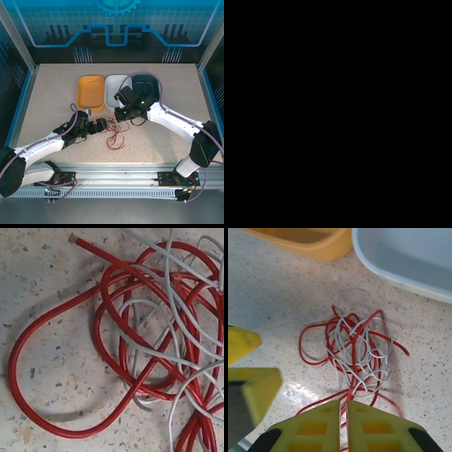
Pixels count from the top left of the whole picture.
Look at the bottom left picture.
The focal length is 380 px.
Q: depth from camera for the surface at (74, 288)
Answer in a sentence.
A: The surface at (74, 288) is at a depth of 17.0 centimetres.
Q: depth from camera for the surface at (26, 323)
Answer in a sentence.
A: The surface at (26, 323) is at a depth of 15.8 centimetres.
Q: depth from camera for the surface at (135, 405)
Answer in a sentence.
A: The surface at (135, 405) is at a depth of 18.6 centimetres.
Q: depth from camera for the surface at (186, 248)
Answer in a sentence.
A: The surface at (186, 248) is at a depth of 19.2 centimetres.
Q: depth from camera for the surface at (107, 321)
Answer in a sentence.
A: The surface at (107, 321) is at a depth of 17.8 centimetres.
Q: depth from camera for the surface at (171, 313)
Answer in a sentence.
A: The surface at (171, 313) is at a depth of 19.6 centimetres.
